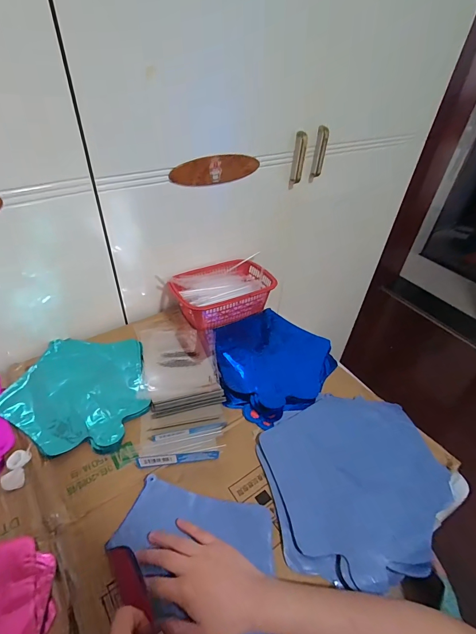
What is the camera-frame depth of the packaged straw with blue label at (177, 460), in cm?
44.8
